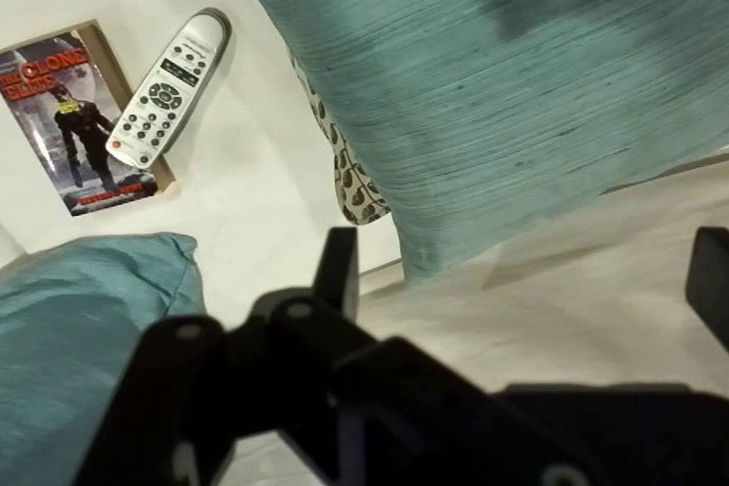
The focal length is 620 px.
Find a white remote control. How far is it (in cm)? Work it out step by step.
Location: (153, 119)
Opposite edges: (124, 162), (221, 12)
Span in the image = sqrt((221 - 124)^2 + (162 - 12)^2) = 179 px
Actual span ≈ 17.2 cm
Distance = focal length * actual span / span in the image = 620 * 17.2 / 179 = 59.6 cm
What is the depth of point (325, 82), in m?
0.346
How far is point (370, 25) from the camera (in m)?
0.306
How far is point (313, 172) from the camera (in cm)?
63.0
